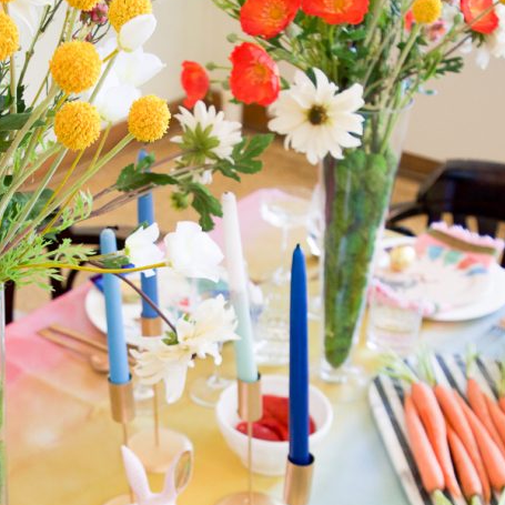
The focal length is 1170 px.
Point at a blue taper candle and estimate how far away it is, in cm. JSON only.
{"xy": [299, 364], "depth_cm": 99.6}
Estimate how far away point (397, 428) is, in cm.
140.7
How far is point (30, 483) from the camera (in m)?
1.36
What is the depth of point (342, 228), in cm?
137.3
